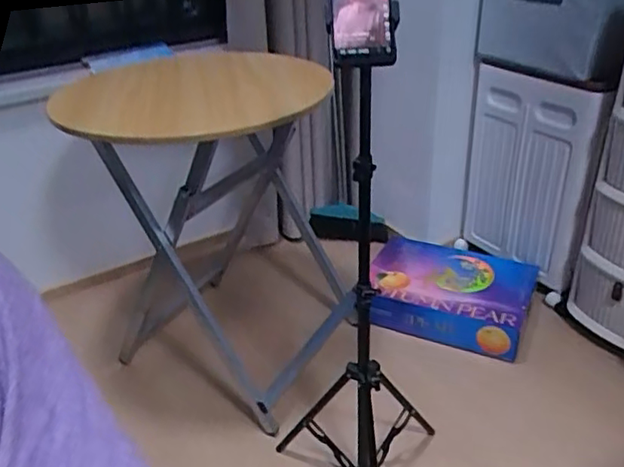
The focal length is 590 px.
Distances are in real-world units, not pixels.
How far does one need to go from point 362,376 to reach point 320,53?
108.6cm

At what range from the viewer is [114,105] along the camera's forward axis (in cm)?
124.0

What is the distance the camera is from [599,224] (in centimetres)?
148.8

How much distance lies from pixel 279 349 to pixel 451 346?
0.485 m

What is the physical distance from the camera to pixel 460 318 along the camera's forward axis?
162.5 cm

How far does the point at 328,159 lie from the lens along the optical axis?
7.123ft

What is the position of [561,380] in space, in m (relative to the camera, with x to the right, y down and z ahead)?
(0.651, 0.384, 1.550)

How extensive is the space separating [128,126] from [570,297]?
4.170 feet

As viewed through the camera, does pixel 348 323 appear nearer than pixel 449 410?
No

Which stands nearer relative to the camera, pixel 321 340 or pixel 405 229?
pixel 321 340

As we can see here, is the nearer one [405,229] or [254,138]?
[254,138]

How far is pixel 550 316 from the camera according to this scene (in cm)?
177.2

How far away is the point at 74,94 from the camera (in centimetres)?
128.3

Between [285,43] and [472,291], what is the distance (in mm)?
1066

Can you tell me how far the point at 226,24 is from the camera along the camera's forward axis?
1.970 metres

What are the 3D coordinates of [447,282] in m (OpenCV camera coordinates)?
(0.396, 0.142, 1.740)

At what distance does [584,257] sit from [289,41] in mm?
1172

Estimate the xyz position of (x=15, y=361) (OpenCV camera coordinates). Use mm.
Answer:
(-110, 48, 220)

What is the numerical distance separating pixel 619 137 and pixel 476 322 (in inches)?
23.49

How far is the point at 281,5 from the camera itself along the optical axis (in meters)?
2.136

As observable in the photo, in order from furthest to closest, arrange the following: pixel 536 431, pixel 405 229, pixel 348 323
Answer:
pixel 405 229 > pixel 348 323 > pixel 536 431

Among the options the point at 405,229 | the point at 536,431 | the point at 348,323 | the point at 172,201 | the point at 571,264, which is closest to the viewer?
the point at 172,201

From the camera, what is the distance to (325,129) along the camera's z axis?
2.029 meters
